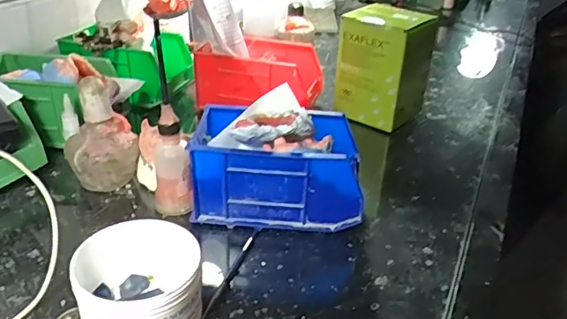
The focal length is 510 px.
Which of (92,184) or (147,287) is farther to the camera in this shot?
(92,184)

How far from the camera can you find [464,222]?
53.7 centimetres

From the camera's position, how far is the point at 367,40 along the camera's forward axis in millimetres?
683

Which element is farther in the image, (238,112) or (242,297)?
(238,112)

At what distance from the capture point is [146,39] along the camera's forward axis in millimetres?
756

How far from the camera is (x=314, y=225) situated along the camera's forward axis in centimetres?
51.2

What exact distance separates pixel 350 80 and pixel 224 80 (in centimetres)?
17.8

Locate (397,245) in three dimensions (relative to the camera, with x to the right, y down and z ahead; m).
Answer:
(0.111, 0.084, 0.503)

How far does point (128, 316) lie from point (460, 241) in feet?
1.076

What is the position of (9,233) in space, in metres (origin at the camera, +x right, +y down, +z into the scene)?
(-0.265, 0.072, 0.493)

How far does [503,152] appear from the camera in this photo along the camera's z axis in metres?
0.696

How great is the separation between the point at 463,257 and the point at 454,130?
293 millimetres

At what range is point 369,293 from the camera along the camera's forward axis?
0.447 m

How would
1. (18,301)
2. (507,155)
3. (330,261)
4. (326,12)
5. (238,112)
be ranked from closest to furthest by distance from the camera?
(18,301) → (330,261) → (238,112) → (507,155) → (326,12)

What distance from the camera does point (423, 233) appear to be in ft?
1.712

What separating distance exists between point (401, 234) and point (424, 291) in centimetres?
8.1

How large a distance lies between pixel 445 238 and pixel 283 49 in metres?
0.396

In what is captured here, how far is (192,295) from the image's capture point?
0.376 meters

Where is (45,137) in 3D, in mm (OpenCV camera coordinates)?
(-293, -28, 628)

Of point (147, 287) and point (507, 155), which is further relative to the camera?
point (507, 155)

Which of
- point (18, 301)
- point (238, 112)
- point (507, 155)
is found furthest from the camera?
point (507, 155)

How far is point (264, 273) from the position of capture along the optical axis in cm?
46.0

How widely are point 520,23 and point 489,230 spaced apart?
114.7 centimetres
